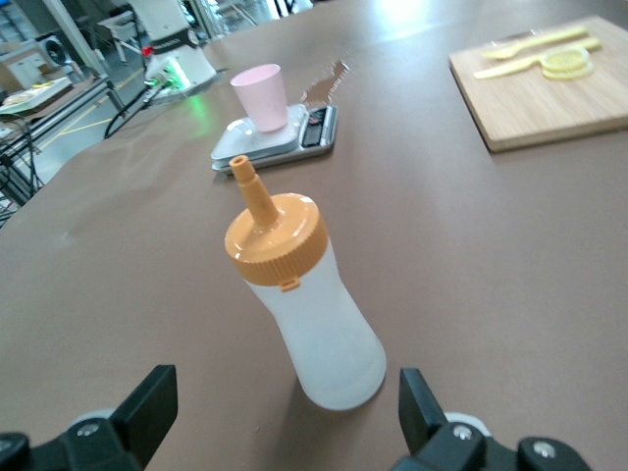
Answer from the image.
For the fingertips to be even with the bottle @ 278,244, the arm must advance 25 mm.
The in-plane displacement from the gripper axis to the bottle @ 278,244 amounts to 7 mm left and 53 mm up.
